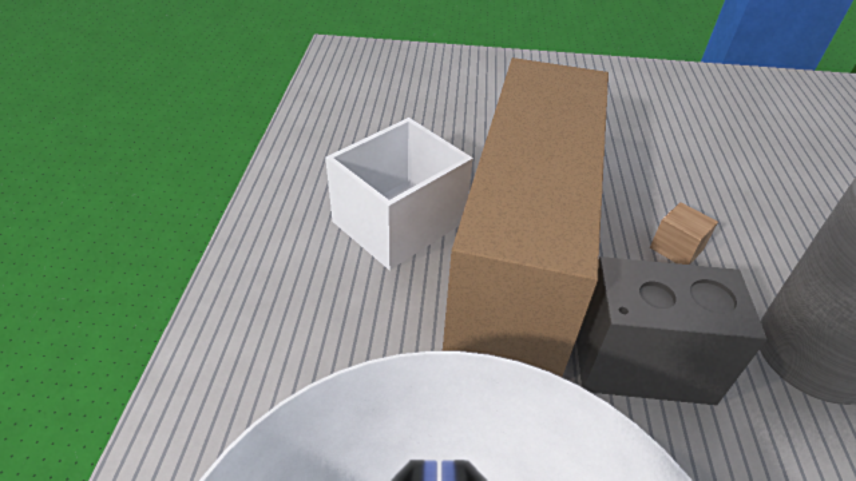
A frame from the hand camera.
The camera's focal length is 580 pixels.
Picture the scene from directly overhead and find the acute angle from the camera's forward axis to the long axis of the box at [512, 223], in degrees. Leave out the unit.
12
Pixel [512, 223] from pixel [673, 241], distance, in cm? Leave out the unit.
17.9
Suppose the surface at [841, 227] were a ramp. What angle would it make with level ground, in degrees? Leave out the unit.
89
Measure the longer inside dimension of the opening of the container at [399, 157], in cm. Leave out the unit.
7.4
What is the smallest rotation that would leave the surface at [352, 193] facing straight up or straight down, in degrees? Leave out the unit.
90
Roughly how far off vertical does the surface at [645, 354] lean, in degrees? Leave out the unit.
0
